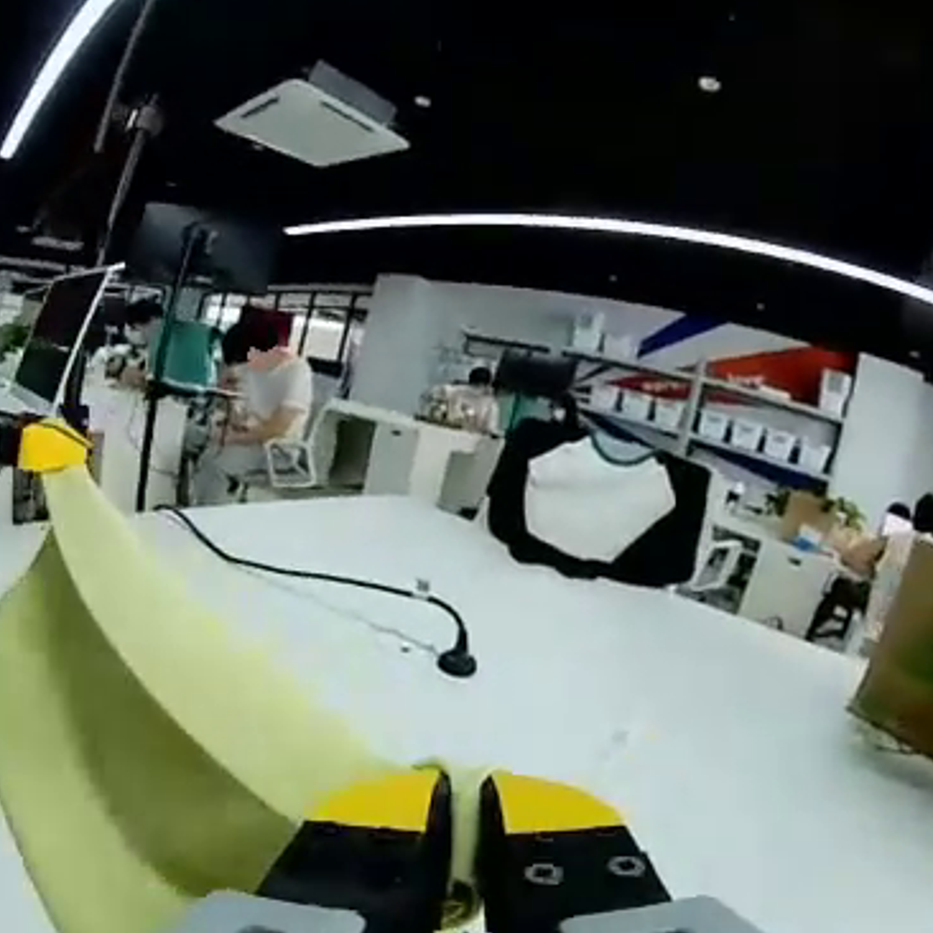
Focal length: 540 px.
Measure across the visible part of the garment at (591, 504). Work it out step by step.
Real size ≈ 45.2 cm
Edges: (494, 477), (700, 535)
Size in pixels = √((700 − 494)² + (535 − 477)²) = 214 px
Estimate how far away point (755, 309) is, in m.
4.386
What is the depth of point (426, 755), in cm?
36.7
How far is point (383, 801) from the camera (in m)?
0.095
